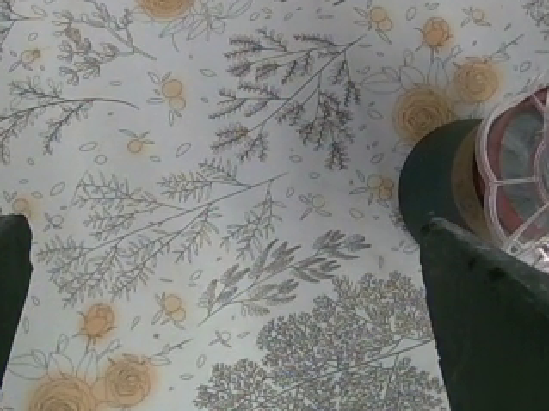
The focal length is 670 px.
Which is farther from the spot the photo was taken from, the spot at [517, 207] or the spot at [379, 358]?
spot at [379, 358]
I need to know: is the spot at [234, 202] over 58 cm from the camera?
no
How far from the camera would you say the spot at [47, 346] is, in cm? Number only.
39.5
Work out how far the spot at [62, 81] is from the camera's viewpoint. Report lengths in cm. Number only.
40.8
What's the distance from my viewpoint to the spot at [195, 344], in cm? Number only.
40.1
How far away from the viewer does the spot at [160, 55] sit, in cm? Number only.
41.3
